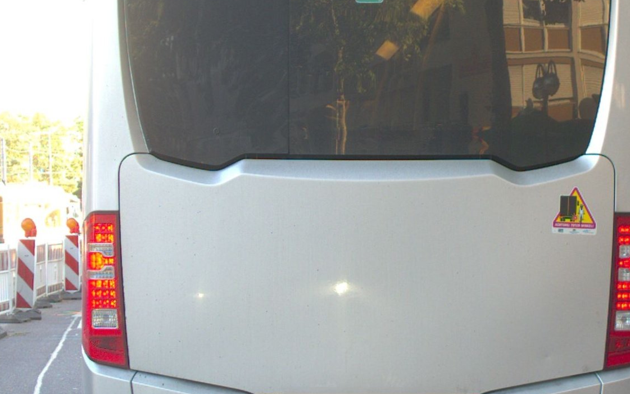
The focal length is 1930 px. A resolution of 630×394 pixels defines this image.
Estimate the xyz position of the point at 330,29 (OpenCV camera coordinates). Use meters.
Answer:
(0.06, -0.71, 8.21)

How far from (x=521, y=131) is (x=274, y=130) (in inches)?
41.9

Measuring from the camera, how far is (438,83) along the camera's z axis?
8.23 meters

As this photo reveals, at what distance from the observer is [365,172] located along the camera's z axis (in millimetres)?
8202

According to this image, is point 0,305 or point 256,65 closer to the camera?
point 256,65

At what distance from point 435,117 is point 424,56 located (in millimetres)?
262

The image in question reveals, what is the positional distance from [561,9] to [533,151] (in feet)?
2.06

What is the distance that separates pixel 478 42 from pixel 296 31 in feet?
2.55

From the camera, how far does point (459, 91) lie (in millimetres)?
8218

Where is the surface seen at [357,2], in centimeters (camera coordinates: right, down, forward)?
(18, -82, 822)

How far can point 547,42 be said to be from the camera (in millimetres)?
8286

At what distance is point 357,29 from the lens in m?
8.19

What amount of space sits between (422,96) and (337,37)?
442mm

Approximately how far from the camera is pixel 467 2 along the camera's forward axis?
8251 millimetres

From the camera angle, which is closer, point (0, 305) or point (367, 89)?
point (367, 89)

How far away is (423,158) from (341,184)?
1.19ft

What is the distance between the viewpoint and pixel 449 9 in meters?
8.25

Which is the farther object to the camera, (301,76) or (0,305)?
(0,305)

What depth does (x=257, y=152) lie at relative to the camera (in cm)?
820

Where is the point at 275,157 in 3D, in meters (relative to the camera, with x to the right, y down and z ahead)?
(-0.17, -0.17, 8.26)

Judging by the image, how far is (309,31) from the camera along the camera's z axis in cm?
824
